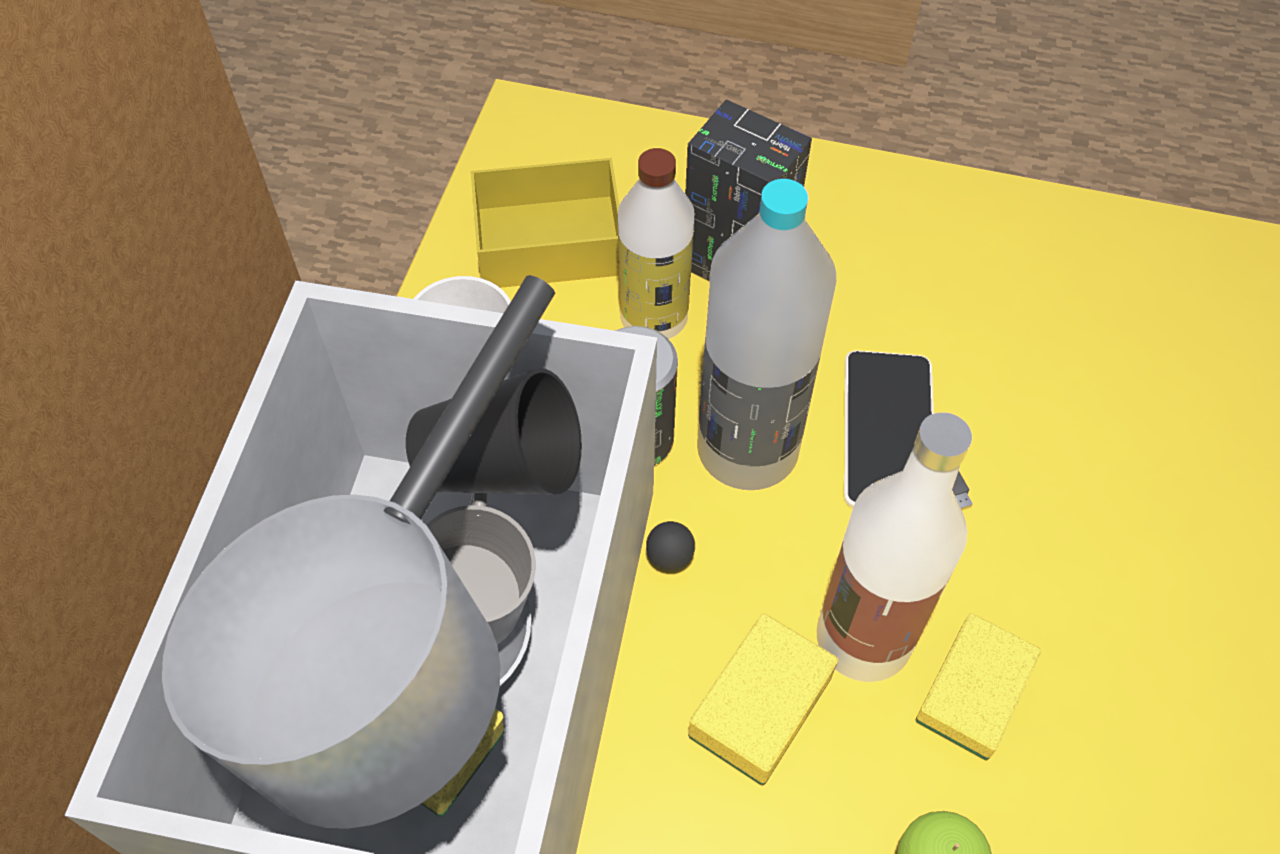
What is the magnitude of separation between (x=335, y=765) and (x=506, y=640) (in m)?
0.305

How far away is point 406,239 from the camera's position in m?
2.395

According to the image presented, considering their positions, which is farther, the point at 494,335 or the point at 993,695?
the point at 993,695

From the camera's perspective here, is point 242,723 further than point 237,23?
No

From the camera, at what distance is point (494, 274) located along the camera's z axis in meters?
1.138

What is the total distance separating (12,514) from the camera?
120.8 centimetres

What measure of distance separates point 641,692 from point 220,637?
1.087ft

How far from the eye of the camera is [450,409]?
75.0 centimetres

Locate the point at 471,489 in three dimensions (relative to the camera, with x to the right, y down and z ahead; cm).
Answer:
(-11.7, 4.3, 86.1)

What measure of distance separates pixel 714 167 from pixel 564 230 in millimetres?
207

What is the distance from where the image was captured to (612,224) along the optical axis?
3.914ft

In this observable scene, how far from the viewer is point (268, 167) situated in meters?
2.493

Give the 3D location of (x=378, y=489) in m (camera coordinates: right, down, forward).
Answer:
(-0.218, 0.052, 1.039)

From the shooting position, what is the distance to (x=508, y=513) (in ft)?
3.371

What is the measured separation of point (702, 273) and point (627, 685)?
0.402m

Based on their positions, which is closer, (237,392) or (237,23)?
(237,392)

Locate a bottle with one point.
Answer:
(655, 247)

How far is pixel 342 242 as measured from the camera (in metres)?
2.391
